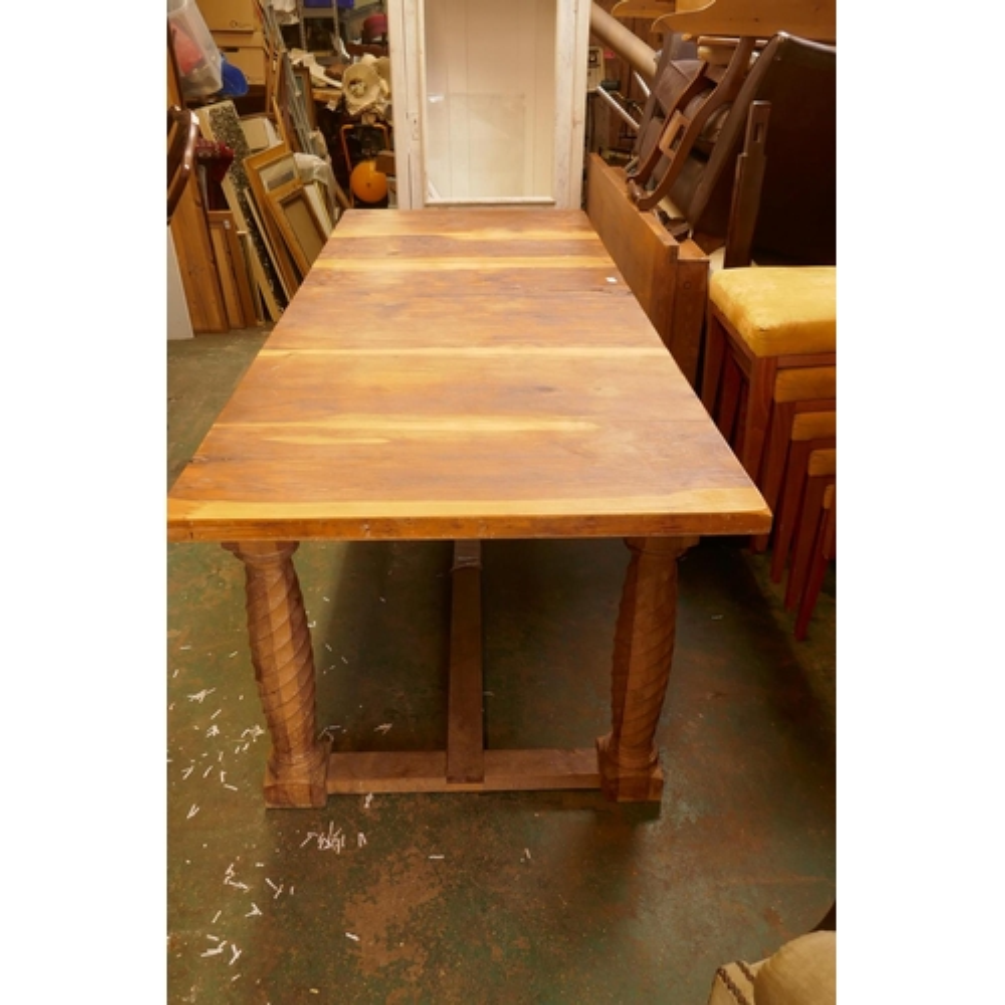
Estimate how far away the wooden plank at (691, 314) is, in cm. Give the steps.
Opposite edges: (695, 243), (684, 374)
Actual size ≈ 34.8 cm
Size in the image = √((695 − 684)² + (374 − 243)²) = 131 px
Focal length ≈ 810 px
Depth = focal length × actual size ÷ size in the image = 810 × 34.8 ÷ 131 = 215.2 cm
